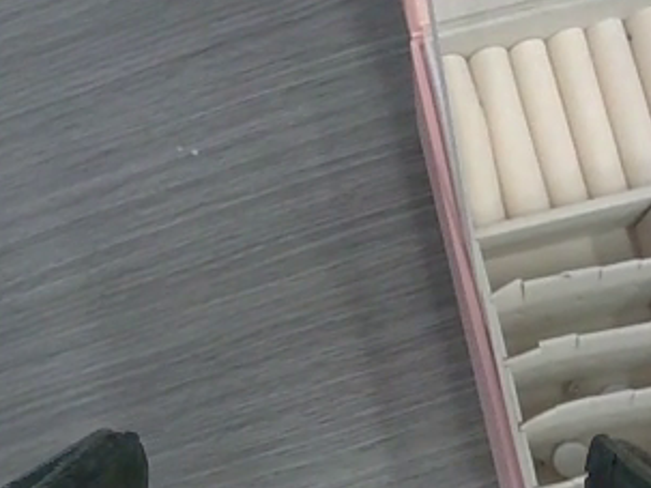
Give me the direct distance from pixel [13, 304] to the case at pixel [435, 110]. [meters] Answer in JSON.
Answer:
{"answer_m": 0.198}
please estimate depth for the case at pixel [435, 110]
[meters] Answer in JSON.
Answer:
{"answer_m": 0.271}
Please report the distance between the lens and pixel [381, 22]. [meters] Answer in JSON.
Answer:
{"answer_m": 0.364}
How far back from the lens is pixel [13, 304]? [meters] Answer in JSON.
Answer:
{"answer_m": 0.359}
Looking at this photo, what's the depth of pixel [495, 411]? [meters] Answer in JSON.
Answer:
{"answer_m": 0.249}
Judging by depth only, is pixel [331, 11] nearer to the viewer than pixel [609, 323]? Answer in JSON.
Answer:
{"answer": false}
